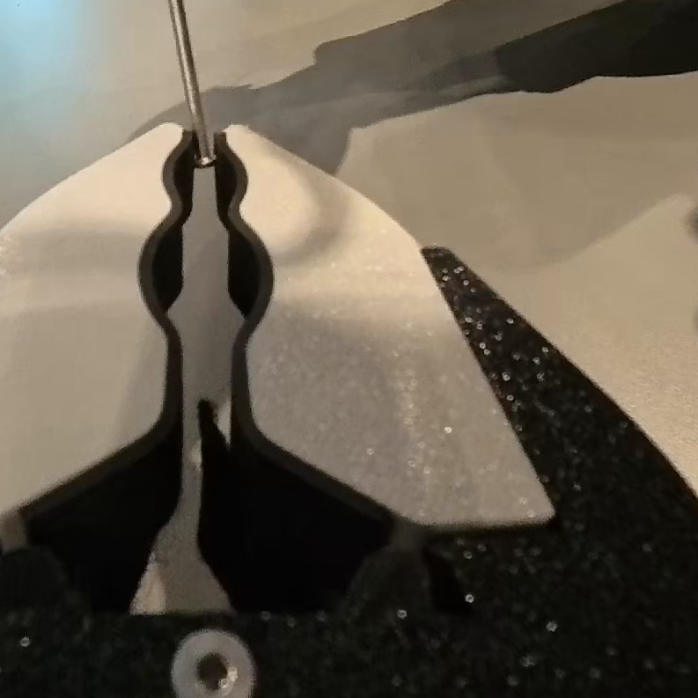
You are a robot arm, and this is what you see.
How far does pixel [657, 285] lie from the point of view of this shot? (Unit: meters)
The depth of pixel [657, 285] is 0.22 meters.
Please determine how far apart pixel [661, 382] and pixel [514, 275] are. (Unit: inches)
The segment joining pixel [661, 382] and pixel [514, 275] has a length of 2 inches.
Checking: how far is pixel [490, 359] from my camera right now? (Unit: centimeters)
Relative to the camera, pixel [490, 359] sits at a depth of 9 centimeters.
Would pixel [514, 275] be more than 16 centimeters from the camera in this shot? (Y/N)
Y
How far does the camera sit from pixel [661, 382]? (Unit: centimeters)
The camera is separated from pixel [661, 382] by 20 centimeters.
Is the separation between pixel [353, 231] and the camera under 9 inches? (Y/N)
Y
